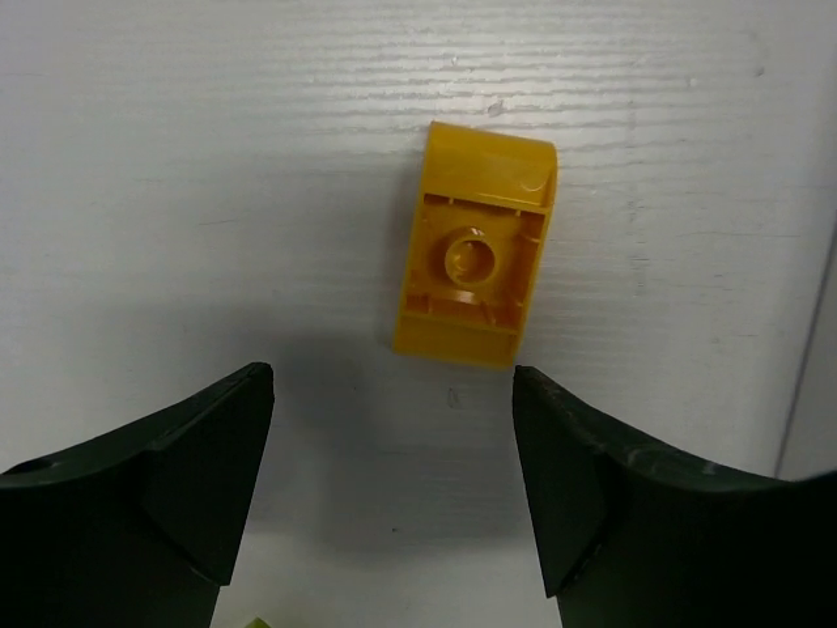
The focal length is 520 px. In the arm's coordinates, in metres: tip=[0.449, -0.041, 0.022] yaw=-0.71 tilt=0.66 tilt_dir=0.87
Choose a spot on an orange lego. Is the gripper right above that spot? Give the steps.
Orange lego: pixel (474, 262)
Spot straight below the gripper: (391, 371)
Offset right in the image ~ 0.022 m
Offset up in the image ~ 0.034 m
Image right, in the arm's axes = (cos(yaw), sin(yaw)) = (cos(-0.71), sin(-0.71)) = (0.758, -0.652)
Image up, in the arm's axes = (-sin(yaw), cos(yaw)) = (0.652, 0.758)
Move = offset right * image right + offset up * image up = 0.022 * (0.758, -0.652) + 0.034 * (0.652, 0.758) = (0.039, 0.011) m
New position = tip + move = (0.449, -0.041) + (0.039, 0.011) = (0.488, -0.030) m
Length of the move = sqrt(0.039**2 + 0.011**2) = 0.041 m
Lined up (within 0.02 m)? 0.041 >= 0.02, so no
